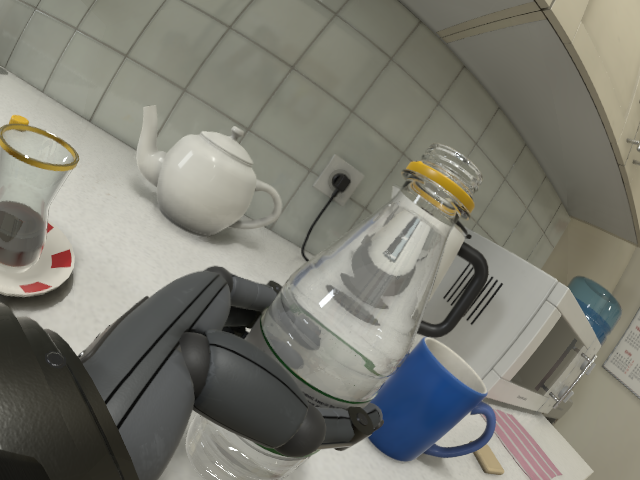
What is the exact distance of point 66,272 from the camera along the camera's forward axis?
0.542 ft

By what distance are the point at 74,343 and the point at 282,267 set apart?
38.1cm

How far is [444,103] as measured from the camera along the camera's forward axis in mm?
654

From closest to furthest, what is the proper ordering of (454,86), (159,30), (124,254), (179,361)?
(179,361) → (124,254) → (159,30) → (454,86)

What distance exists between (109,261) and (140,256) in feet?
0.14

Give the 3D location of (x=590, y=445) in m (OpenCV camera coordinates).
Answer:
(1.373, 1.043, 0.934)

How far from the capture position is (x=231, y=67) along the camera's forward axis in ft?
1.75

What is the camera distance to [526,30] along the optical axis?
38.1 cm

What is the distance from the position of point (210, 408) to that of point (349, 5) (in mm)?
710

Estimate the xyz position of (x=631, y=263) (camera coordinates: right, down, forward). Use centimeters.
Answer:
(179.9, 13.6, 118.9)

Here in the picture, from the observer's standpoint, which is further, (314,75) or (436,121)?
(436,121)

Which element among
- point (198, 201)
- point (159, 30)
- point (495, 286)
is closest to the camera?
point (198, 201)

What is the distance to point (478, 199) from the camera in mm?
768

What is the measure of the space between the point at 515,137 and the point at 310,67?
588 mm

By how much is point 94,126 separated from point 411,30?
703 millimetres

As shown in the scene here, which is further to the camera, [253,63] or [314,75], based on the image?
[314,75]

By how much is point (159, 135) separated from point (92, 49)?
0.25 meters

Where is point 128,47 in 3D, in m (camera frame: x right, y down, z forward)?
(-0.378, -0.380, 0.463)

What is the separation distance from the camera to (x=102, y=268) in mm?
217

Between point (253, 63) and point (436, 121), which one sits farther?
point (436, 121)

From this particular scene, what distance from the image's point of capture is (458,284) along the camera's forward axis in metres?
0.68

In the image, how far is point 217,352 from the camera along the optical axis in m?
0.07

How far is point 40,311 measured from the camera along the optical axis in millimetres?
138
